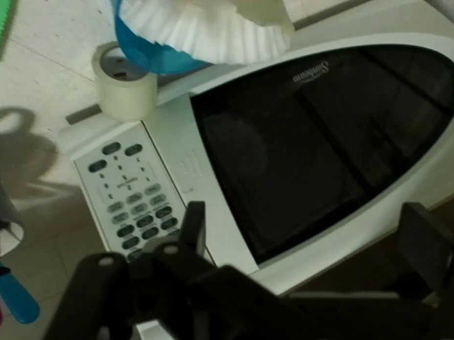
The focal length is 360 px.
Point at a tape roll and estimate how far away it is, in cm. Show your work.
Position in the image: (125, 90)
Opposite edges: (91, 62), (151, 111)
Apparent span = √((151 - 91)² + (111 - 62)²) = 77 px
True span ≈ 6.9 cm
Distance = focal length · true span / apparent span = 360 · 6.9 / 77 = 32.3 cm
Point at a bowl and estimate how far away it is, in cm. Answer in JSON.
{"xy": [150, 53], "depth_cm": 31.0}
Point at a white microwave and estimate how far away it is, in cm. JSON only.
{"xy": [230, 215], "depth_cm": 30.9}
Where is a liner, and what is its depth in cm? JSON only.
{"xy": [216, 36], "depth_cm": 26.2}
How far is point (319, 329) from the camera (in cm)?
7.3
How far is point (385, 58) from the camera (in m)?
0.405
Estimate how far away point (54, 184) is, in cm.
48.1
